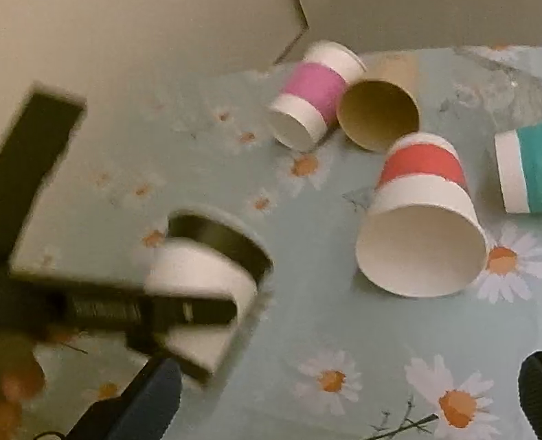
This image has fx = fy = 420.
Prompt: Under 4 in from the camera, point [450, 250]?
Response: no

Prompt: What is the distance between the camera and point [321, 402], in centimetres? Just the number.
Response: 22.4

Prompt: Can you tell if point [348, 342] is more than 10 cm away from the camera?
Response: yes

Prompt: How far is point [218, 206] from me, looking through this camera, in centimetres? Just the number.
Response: 39.1

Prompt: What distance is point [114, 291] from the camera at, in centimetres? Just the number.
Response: 16.0

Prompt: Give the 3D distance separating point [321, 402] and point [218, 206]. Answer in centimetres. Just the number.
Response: 21.7

